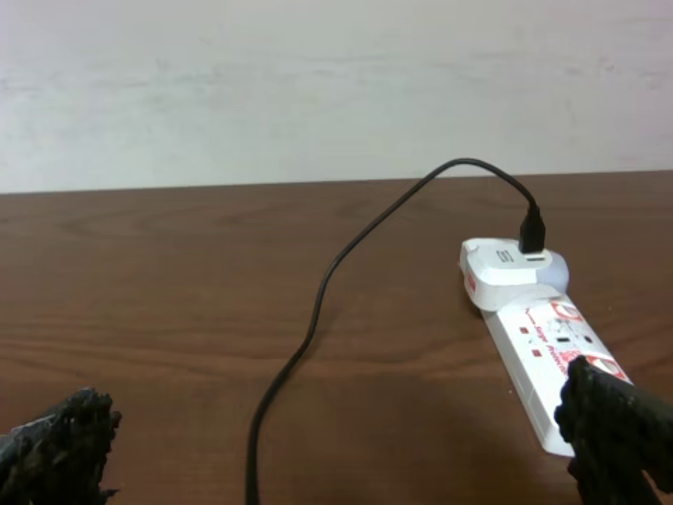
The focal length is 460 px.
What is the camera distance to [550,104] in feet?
1.88

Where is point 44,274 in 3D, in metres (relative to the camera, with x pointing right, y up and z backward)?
(-0.295, -0.022, -0.445)

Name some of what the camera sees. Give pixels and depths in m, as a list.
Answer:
- socket (540,344): 0.312 m
- pale wall (293,84): 0.558 m
- charger (293,357): 0.338 m

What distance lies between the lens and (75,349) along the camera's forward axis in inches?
13.79

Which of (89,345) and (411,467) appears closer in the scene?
(411,467)

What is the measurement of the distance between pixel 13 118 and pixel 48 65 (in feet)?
0.31

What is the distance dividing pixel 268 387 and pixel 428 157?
404 millimetres

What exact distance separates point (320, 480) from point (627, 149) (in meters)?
0.59

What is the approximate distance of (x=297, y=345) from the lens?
0.35 m

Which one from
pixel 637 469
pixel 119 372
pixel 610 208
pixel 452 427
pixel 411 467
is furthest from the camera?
pixel 610 208

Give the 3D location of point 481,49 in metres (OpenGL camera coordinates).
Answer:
(0.171, 0.240, -0.541)

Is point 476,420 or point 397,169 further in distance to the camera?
point 397,169

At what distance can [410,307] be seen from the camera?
387 mm

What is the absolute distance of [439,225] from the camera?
510 millimetres

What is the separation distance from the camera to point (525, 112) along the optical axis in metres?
0.58

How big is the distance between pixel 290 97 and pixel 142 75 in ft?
0.60

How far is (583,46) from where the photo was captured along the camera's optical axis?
21.28 inches

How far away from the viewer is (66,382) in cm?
32.2
